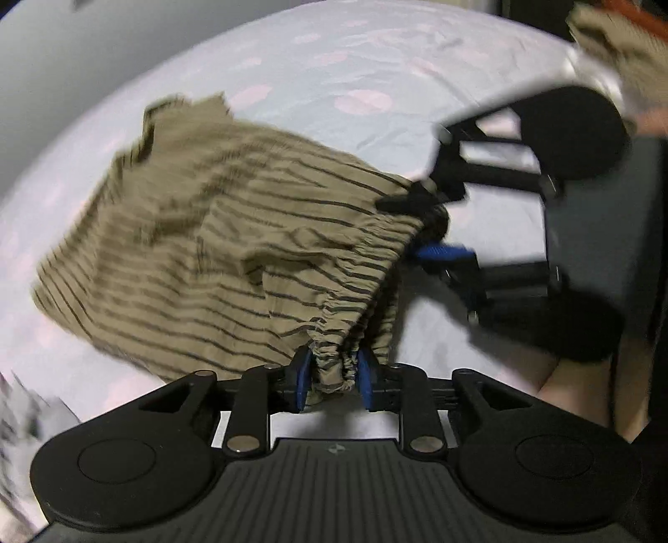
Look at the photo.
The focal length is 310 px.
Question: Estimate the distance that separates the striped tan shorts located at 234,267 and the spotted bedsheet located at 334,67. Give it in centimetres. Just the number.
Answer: 39.6

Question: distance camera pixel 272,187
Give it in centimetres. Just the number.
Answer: 21.5

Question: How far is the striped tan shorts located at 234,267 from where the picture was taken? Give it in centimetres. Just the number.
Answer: 19.1

